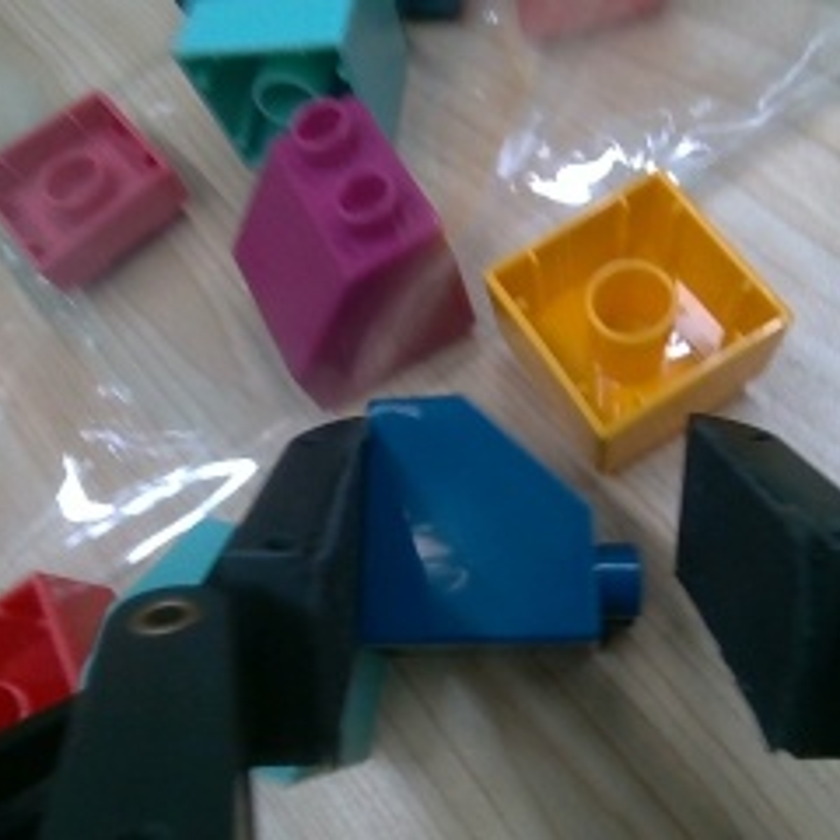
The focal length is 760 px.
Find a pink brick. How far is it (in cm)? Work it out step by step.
Location: (78, 183)
Endpoints: (14, 241), (148, 140)
Size in the image = √((148 - 14)² + (241 - 140)²) = 168 px
Physical size ≈ 3.2 cm
Distance = focal length × physical size / size in the image = 760 × 3.2 / 168 = 14.5 cm
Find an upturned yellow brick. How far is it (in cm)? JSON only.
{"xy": [638, 316], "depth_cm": 11.7}
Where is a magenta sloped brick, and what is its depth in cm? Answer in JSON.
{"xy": [355, 267], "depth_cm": 10.8}
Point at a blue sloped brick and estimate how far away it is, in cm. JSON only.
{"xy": [474, 526], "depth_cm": 8.6}
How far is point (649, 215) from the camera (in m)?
0.117
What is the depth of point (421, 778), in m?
0.114
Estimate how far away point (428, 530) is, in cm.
8.6
